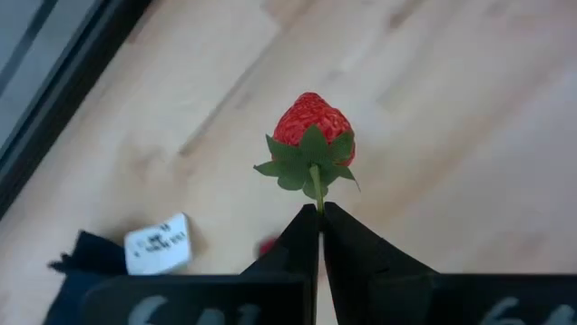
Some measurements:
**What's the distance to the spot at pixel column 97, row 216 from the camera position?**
Roughly 236 mm

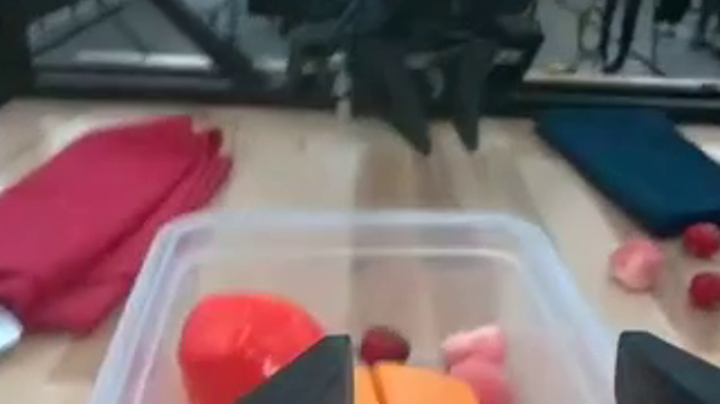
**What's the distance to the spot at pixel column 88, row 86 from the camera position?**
Roughly 700 mm

